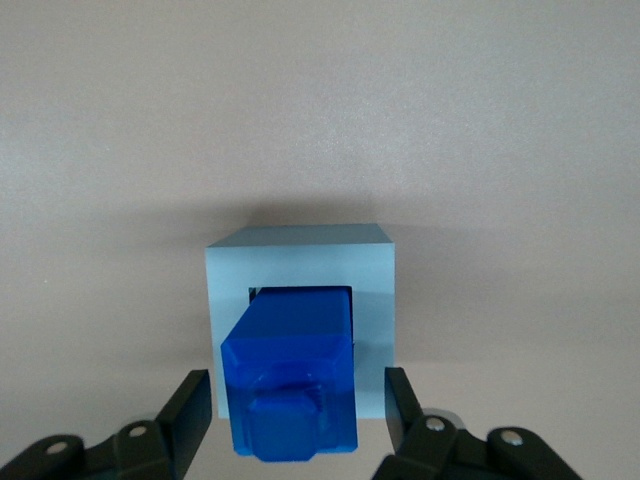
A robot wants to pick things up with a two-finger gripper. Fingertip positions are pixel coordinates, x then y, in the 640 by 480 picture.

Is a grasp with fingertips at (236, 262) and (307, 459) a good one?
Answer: Yes

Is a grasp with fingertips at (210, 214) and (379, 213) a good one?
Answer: No

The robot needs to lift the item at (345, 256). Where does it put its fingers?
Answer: [[212, 371], [380, 371]]

